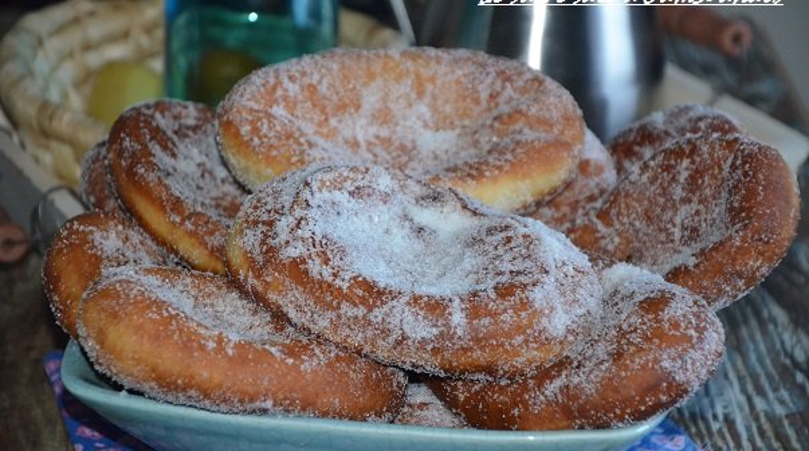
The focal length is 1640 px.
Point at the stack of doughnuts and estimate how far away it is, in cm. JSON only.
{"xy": [413, 247], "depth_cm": 48.1}
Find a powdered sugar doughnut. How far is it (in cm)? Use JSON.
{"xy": [411, 271], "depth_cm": 46.9}
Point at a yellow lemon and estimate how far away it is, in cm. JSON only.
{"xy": [121, 89], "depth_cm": 76.0}
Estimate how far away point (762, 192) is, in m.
0.507
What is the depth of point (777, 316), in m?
0.634
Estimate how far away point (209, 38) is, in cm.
75.2
